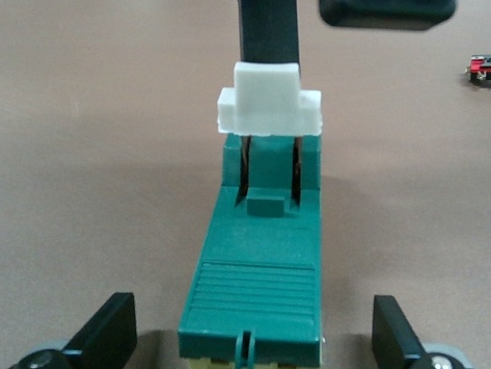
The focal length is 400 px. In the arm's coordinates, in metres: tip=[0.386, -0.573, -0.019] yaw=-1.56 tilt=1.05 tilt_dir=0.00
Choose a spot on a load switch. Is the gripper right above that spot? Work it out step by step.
Load switch: at (255, 266)
Where the gripper would land: (254, 319)
Offset right in the picture ≈ 0.002 m
Offset up in the picture ≈ -0.007 m, after correcting for the viewing angle (in raw pixels, the point is above the landing spot)
Picture right, in the arm's axes = (cos(yaw), sin(yaw)) = (cos(-1.56), sin(-1.56)) = (0.011, -1.000)
Picture up, in the arm's axes = (-sin(yaw), cos(yaw)) = (1.000, 0.011)
Move = offset right × picture right + offset up × picture up = 0.002 × (0.011, -1.000) + (-0.007) × (1.000, 0.011) = (-0.007, -0.002) m
New position = tip + move = (0.386, -0.573) + (-0.007, -0.002) = (0.379, -0.575) m
Distance to move = √((-0.007)² + (-0.002)²) = 0.007 m
Lined up (within 0.02 m)? 0.007 < 0.02, so yes
